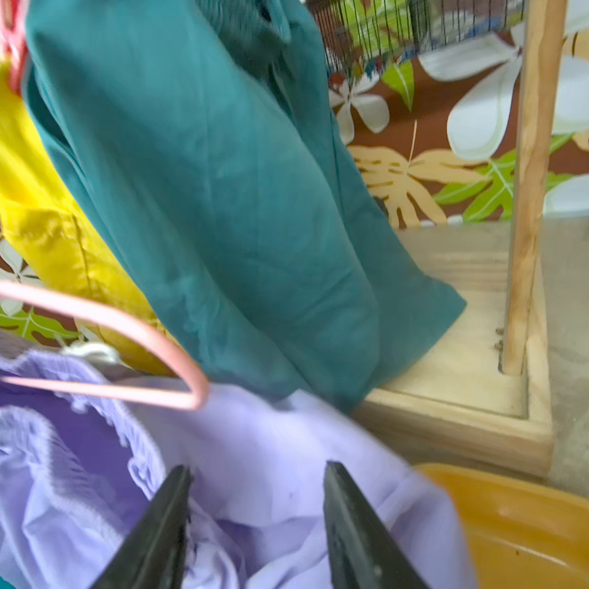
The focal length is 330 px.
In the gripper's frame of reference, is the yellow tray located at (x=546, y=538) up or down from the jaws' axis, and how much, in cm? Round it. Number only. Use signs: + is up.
-16

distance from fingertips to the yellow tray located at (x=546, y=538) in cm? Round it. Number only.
27

